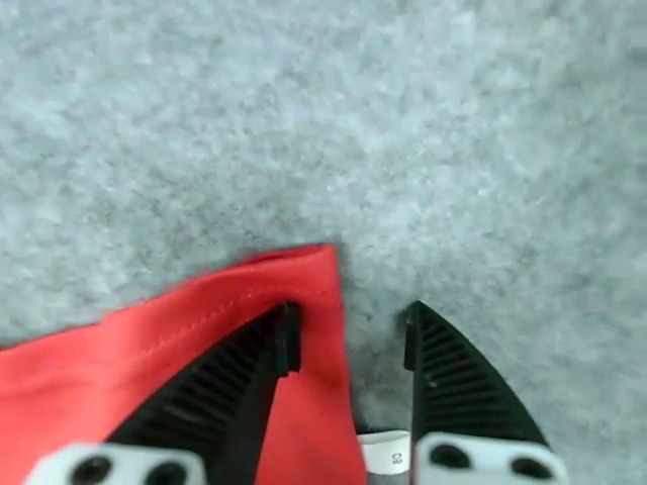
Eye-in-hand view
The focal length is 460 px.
Q1. Camera-to-spot at pixel column 116, row 127 range (cm)?
A1. 11.4 centimetres

Q2. Depth reading at the spot at pixel column 42, row 157 (cm)?
A2. 11.8 centimetres

Q3. Say the depth of the spot at pixel column 516, row 233. (Unit: cm)
A3. 12.3 centimetres

Q4. What depth would a depth sensor at the camera report for the spot at pixel column 330, row 345 (cm)?
A4. 13.6 centimetres

Q5. Let me know the depth of the spot at pixel column 351, row 176. (Unit: cm)
A5. 11.8 centimetres

Q6. How far away does the spot at pixel column 256, row 231 sit from the point where this was shot (cm)?
A6. 12.5 centimetres

Q7. Please determine how far apart the spot at pixel column 516, row 233 and the spot at pixel column 548, row 314 are. (Unit: cm)
A7. 2.8 centimetres

Q8. depth of the spot at pixel column 548, row 314
(Unit: cm)
A8. 13.2 centimetres

